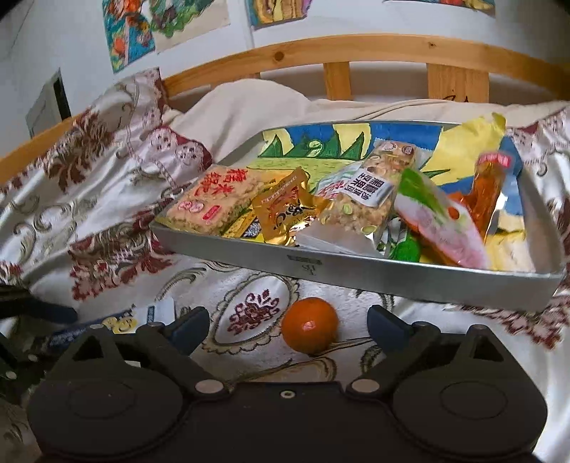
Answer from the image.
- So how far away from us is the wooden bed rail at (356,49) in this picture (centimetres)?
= 36.4
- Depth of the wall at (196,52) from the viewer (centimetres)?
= 51.6
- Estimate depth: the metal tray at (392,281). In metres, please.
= 0.150
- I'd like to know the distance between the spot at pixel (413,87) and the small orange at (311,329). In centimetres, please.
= 46.7
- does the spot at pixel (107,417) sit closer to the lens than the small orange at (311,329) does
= Yes
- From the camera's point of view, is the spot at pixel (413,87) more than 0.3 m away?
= Yes
